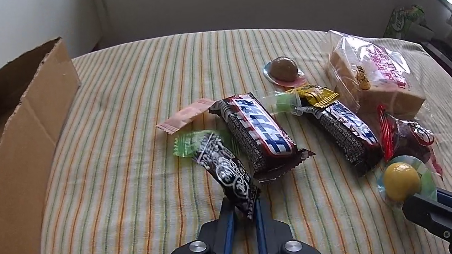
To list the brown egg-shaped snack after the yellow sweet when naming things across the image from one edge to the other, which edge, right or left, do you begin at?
right

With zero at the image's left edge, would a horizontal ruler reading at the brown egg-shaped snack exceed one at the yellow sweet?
no

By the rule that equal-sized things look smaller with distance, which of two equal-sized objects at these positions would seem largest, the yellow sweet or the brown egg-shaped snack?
the yellow sweet

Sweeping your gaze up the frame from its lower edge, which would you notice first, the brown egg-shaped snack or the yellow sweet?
the yellow sweet

